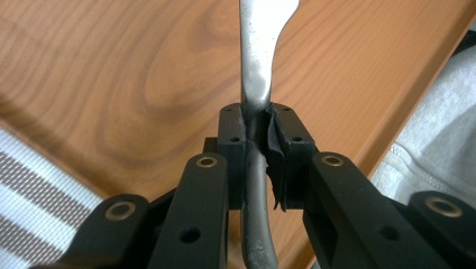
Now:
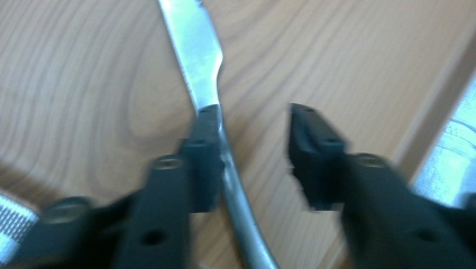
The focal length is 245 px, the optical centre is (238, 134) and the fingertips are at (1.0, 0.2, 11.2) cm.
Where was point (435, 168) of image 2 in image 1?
[379, 179]
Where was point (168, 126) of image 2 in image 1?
[179, 101]
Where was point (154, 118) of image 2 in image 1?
[168, 92]
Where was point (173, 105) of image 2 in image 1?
[187, 84]
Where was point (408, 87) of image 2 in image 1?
[370, 108]
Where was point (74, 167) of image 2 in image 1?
[84, 123]
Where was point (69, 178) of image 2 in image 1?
[76, 132]
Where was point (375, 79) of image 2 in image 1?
[348, 96]
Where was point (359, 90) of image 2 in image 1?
[335, 103]
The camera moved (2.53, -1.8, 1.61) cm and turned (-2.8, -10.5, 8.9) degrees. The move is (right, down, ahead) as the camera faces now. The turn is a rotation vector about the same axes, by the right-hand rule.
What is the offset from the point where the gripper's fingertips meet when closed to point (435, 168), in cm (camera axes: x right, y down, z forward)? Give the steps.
Match in image 1: (379, 179)
Lens distortion: small
Corrected for the turn = (379, 179) rotated by (2.8, 10.5, -8.9) degrees = (451, 143)
Parallax in y = 143 - 168 = -25 px
Pixels from centre = 143 - 134 = 9 px
Depth = (focal length * move down - pixels from centre * move ahead) / parallax = (245 * (-1.8) - 9 * 1.61) / (-25) = (-441 - 14.49) / (-25) = -455.49 / (-25) = 18.2 cm
Right of the camera ~ 14.8 cm
Down from the camera ~ 2.6 cm
From the fingertips = (right, down, depth) - fingertips = (14.8, 2.6, 18.2) - (1.0, 0.2, 11.2) = (13.8, 2.4, 7.0) cm
Is that point where the fingertips would close? no
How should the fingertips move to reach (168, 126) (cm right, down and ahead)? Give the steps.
Match in image 1: (179, 101)
Lens distortion: small
Corrected for the turn = (179, 101) rotated by (2.8, 10.5, -8.9) degrees = (219, 96)
Parallax in x = 219 - 168 = 51 px
Pixels from centre = 219 - 238 = -19 px
Depth = (focal length * move right - pixels from centre * move ahead) / parallax = (245 * 2.53 - (-19) * 1.61) / 51 = (619.85 - (-30.59)) / 51 = 650.44 / 51 = 12.8 cm
Right of the camera = (x - centre x) * depth / focal length = (168 - 238) * 12.8 / 245 = -3.7 cm
Down from the camera = (y - centre y) * depth / focal length = (126 - 134) * 12.8 / 245 = -0.4 cm
From the fingertips = (right, down, depth) - fingertips = (-3.7, -0.4, 12.8) - (1.0, 0.2, 11.2) = (-4.7, -0.6, 1.6) cm
Is that point where the fingertips would close? no
